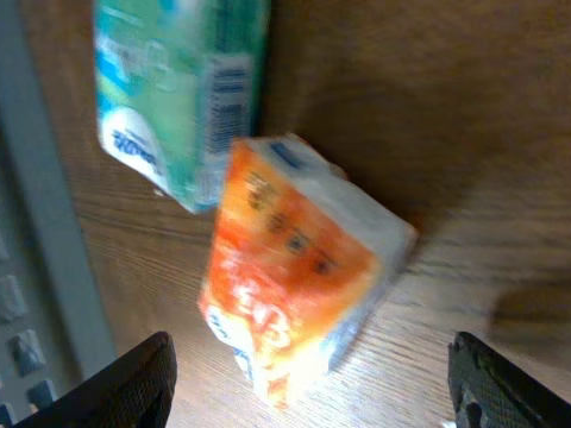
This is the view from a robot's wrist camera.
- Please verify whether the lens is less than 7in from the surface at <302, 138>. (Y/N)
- Y
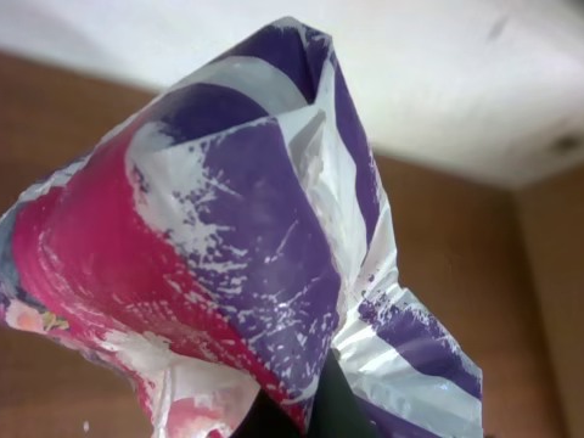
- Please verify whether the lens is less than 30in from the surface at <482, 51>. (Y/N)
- Y
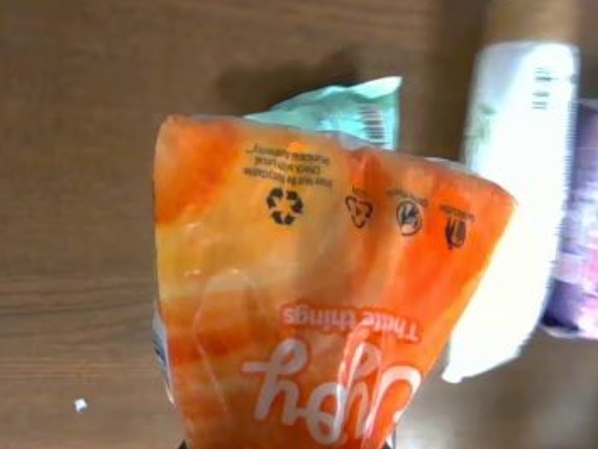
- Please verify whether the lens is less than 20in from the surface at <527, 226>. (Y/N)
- Y
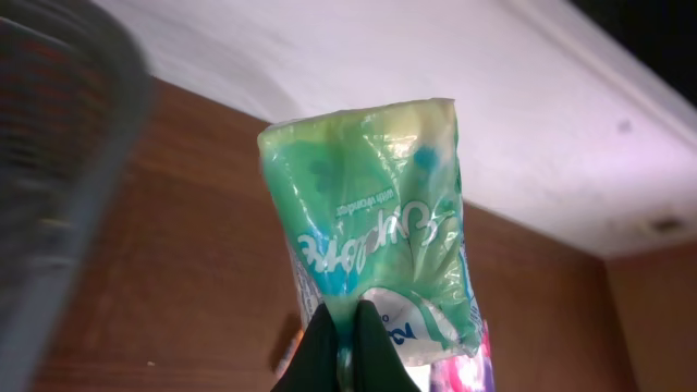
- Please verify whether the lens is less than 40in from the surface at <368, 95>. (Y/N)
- Y
